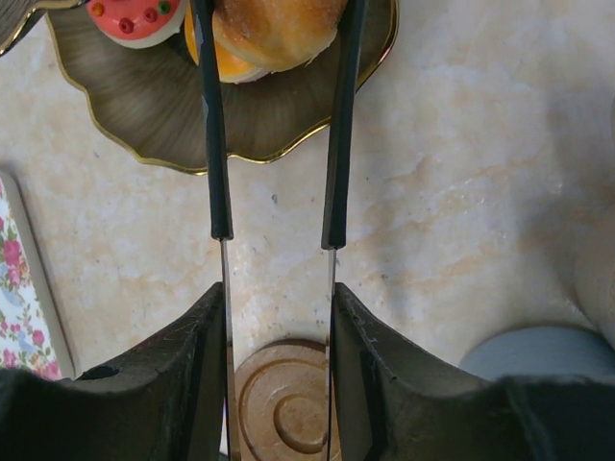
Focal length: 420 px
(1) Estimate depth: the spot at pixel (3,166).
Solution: about 357 mm
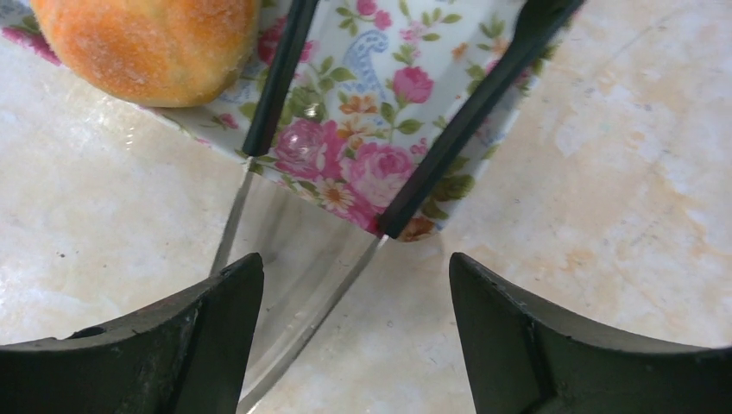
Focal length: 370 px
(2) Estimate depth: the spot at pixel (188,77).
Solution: about 110 mm
